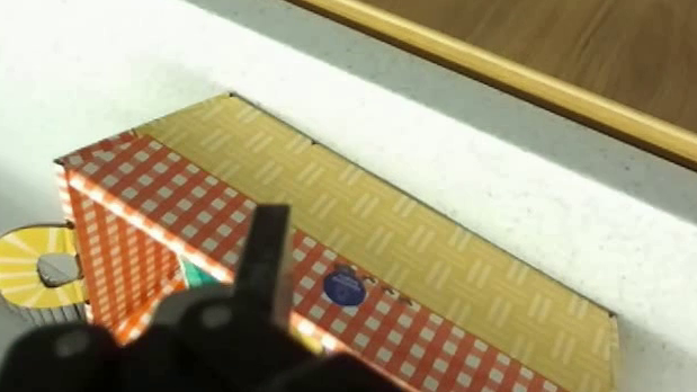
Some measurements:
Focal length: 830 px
[INFO] distance pixel [600, 184] to pixel [505, 241] (cm): 6.8
[INFO] how much farther pixel [645, 3] is than pixel [600, 184] (cm): 5.9
[INFO] depth reading for pixel [544, 142] (cm): 35.3
[INFO] dist pixel [439, 380] to pixel [565, 105] (cm): 13.3
